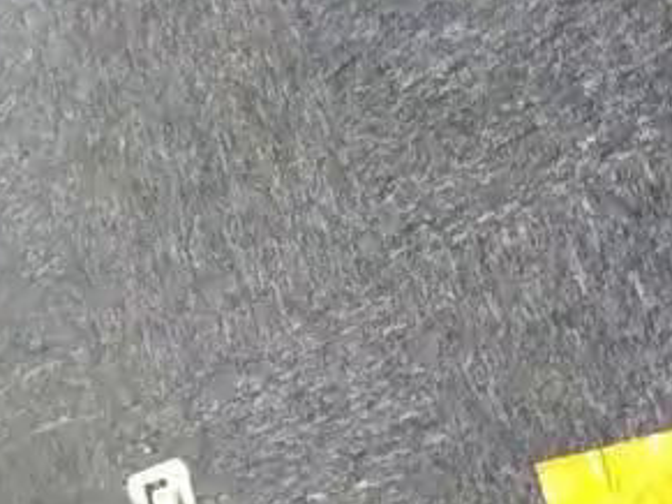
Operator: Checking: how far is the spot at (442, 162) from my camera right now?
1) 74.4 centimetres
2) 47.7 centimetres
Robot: 1)
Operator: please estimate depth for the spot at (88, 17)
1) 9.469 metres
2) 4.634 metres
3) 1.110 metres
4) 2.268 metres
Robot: 3)
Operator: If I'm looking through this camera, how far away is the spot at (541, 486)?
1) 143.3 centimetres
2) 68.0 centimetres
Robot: 2)
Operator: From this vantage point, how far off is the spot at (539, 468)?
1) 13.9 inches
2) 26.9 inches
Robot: 2)
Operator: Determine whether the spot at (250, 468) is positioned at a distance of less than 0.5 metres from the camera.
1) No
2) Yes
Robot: 1)
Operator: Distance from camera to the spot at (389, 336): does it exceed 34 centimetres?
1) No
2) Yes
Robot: 2)
